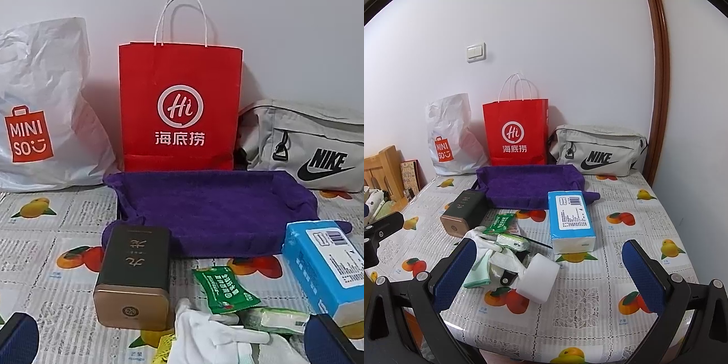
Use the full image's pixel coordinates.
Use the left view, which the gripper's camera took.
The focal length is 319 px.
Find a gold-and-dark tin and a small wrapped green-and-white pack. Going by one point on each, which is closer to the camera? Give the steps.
Gold-and-dark tin: at (133, 277), depth ≈ 34.1 cm
Small wrapped green-and-white pack: at (273, 318), depth ≈ 29.9 cm
Compare the depths: 29.9 < 34.1
Closer: small wrapped green-and-white pack
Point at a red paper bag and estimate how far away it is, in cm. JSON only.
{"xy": [181, 109], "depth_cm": 57.7}
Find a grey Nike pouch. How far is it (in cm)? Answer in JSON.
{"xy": [312, 147], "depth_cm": 60.7}
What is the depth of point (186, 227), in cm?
51.9
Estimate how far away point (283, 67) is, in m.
0.649
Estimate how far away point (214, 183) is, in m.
0.623
